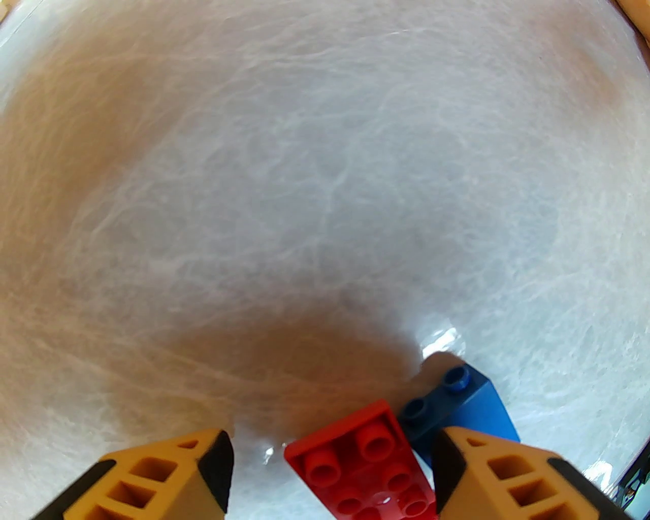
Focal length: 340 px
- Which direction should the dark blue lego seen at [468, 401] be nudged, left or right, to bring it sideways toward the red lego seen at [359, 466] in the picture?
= left
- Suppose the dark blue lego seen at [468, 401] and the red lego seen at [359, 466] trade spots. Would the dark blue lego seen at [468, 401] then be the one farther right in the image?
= no
